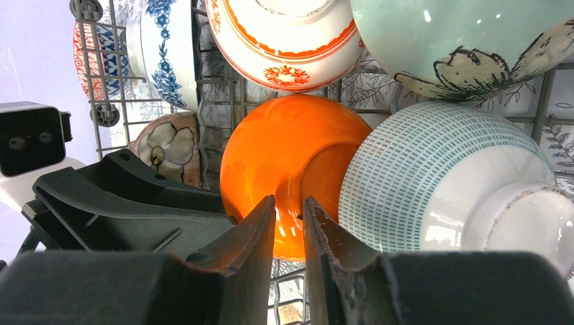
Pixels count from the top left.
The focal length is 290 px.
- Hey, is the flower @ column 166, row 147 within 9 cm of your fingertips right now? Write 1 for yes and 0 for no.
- 0
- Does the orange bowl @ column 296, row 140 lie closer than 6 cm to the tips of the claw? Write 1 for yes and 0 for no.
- 1
